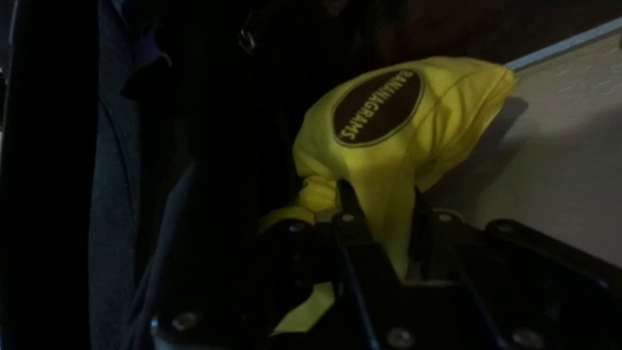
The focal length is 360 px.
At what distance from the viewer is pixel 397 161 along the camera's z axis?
0.138 metres

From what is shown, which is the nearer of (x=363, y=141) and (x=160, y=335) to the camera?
(x=160, y=335)

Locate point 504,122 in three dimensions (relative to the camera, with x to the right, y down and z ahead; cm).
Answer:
(13.3, -3.7, 24.8)

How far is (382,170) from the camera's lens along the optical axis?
0.137 metres

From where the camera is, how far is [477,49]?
0.239 metres

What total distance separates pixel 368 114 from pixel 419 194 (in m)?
0.040

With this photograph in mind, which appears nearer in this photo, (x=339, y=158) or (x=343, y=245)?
(x=343, y=245)

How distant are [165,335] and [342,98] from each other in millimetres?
115

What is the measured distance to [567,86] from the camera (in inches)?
8.78

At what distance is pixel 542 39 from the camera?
0.717ft

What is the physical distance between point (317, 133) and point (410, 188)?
1.83 inches

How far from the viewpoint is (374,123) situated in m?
0.143

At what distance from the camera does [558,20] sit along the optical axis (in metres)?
0.208

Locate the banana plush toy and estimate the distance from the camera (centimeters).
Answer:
[442, 117], 14.6 centimeters

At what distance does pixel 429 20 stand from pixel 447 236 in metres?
0.176

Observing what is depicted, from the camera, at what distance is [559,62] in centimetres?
22.4

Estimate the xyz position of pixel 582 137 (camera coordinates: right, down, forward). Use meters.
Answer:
(0.163, -0.023, 0.216)

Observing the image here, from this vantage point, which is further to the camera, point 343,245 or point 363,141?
point 363,141
